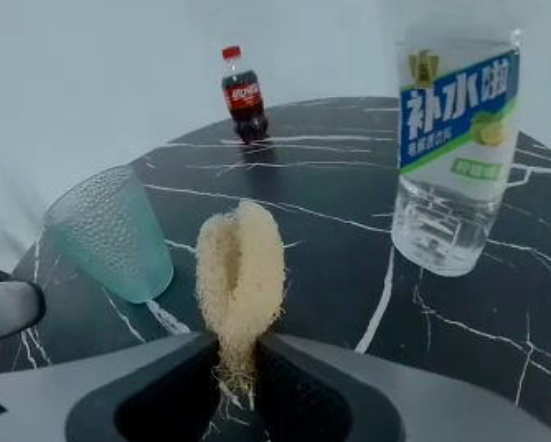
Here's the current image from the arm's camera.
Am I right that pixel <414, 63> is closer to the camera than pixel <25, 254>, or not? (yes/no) Yes
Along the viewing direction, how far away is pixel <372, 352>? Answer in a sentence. From where the picture was taken, pixel <372, 352> is about 0.134 m away.
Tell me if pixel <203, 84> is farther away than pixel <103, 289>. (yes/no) Yes
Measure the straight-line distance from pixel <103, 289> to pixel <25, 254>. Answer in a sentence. The distance of pixel <103, 289> from pixel <25, 254> is about 0.251 m.
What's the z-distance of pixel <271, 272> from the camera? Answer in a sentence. Pixel <271, 272> lies at roughly 0.113 m from the camera.
